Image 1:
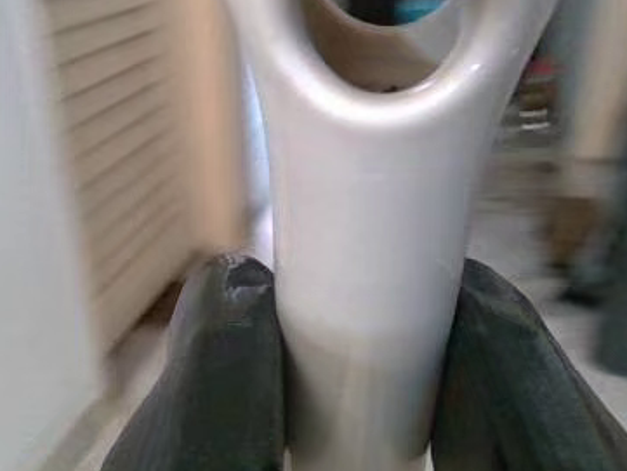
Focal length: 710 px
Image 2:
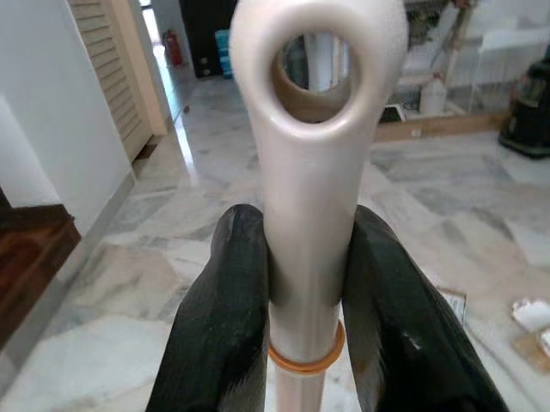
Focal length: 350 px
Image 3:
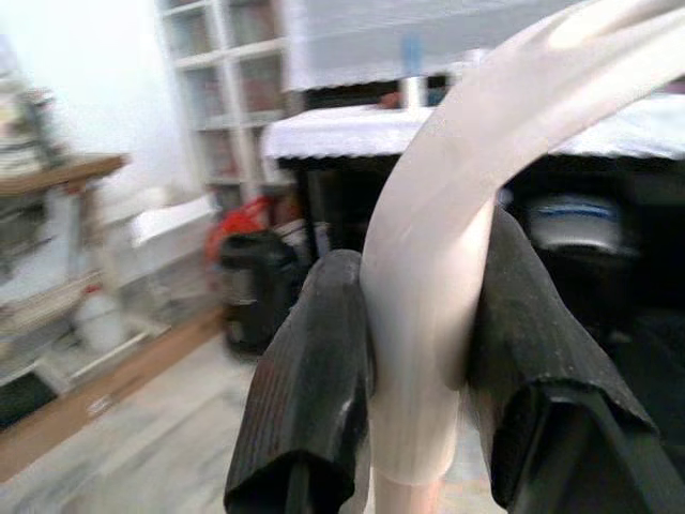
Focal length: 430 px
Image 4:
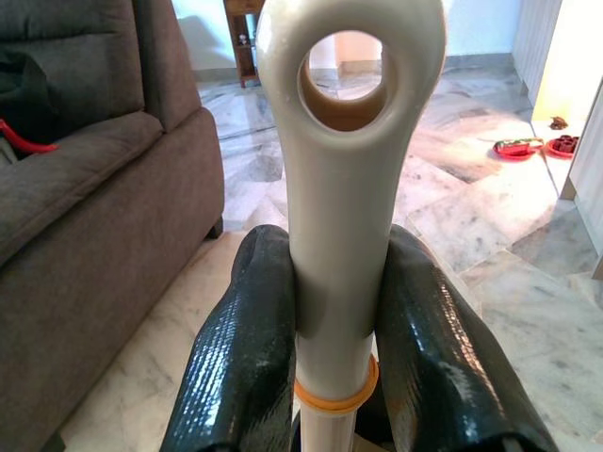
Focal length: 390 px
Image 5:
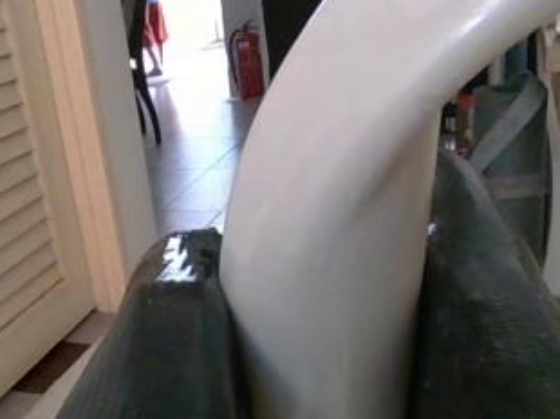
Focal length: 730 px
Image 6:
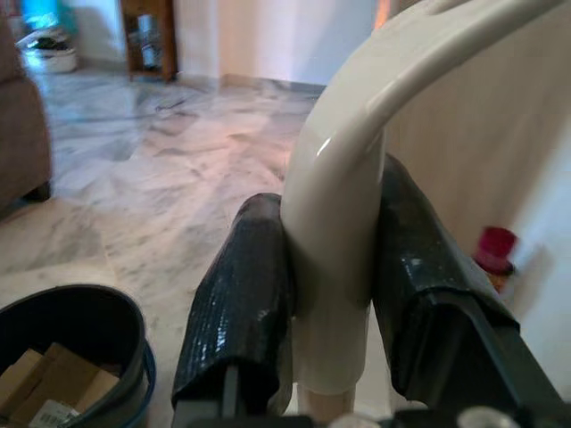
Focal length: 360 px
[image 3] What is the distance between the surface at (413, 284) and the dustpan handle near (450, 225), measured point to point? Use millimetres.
About 11mm apart.
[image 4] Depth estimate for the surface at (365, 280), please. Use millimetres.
That's 78mm.
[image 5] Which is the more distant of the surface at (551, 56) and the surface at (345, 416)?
The farther one is the surface at (551, 56).
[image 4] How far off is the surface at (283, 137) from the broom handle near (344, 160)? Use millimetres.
Approximately 12mm.
